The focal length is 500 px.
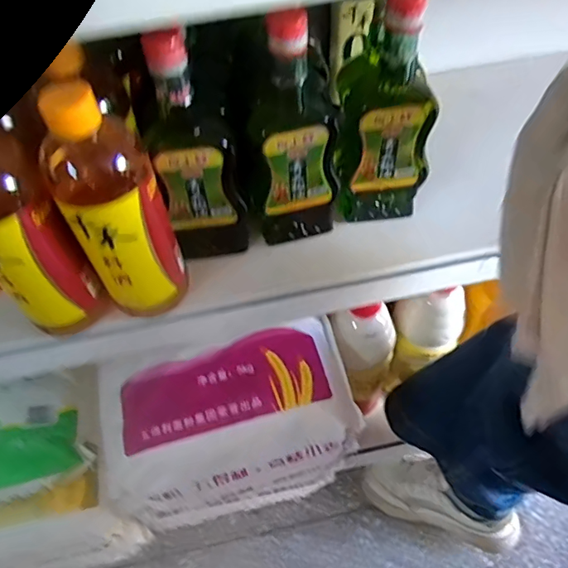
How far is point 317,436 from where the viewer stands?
537 mm

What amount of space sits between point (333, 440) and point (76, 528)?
0.334 meters

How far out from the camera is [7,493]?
2.003 ft

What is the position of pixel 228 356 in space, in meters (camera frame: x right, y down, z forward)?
(-0.062, 0.080, 0.556)

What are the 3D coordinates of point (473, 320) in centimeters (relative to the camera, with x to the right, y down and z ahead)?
(24.8, 4.8, 66.2)

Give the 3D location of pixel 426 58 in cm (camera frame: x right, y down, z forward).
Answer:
(24.3, -38.7, 86.5)

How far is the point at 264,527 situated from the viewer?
812mm

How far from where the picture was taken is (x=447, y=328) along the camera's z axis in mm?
634

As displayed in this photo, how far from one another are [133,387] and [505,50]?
0.772 metres

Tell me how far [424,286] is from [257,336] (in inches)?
7.43

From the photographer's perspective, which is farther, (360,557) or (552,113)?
(360,557)

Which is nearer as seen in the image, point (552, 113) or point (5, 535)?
point (552, 113)

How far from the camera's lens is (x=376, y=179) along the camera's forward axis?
1.585ft

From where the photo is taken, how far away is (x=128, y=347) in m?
0.498

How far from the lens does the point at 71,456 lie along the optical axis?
0.617m

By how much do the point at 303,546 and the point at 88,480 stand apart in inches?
14.35

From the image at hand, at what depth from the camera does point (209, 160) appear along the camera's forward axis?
413 mm

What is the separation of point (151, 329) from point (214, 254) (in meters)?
0.096

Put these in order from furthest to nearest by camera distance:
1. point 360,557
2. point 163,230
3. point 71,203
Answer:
point 360,557 > point 163,230 > point 71,203

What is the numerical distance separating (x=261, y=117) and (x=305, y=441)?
33.0 centimetres

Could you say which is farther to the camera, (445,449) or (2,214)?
(445,449)

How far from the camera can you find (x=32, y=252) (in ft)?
1.238

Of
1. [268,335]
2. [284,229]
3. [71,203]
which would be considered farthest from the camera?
[268,335]
